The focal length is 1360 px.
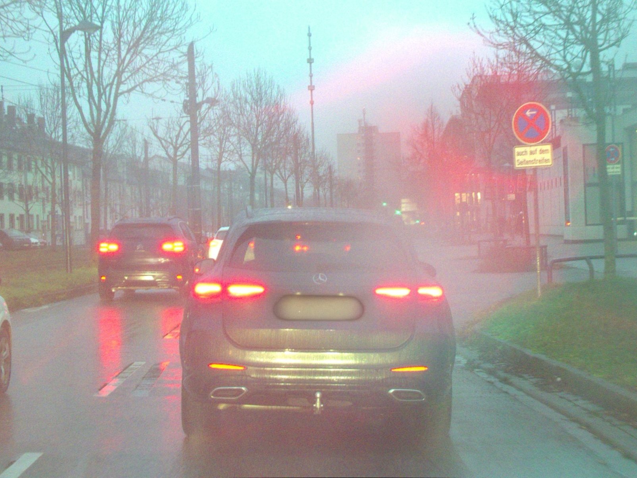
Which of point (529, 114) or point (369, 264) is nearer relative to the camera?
point (369, 264)

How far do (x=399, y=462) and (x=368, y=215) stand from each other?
1509 millimetres

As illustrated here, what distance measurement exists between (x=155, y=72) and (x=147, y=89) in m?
0.78

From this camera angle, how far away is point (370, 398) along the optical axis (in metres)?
8.35

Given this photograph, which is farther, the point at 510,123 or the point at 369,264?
the point at 510,123

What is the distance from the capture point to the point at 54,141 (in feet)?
252

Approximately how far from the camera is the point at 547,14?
756 inches

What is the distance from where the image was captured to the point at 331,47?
8.43 m

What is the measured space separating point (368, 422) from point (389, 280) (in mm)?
871

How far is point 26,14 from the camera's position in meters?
26.3

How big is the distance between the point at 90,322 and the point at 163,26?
27734 millimetres

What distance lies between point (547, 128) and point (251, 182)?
11654mm

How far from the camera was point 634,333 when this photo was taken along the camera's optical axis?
46.4ft

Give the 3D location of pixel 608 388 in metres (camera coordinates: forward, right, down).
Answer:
(10.93, 2.33, 1.19)

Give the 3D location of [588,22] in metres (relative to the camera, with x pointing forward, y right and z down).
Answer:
(22.71, 4.51, -3.59)

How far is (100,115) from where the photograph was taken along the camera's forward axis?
36.7m

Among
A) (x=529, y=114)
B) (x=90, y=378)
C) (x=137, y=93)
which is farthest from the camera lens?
(x=137, y=93)

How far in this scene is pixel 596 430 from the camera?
969 cm

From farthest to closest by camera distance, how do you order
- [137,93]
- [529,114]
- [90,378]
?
[137,93] → [529,114] → [90,378]

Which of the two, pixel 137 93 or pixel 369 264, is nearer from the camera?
pixel 369 264

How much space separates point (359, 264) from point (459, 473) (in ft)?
4.61

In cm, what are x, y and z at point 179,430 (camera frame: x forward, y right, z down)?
(837, -85, 116)

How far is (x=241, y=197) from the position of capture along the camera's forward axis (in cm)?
836
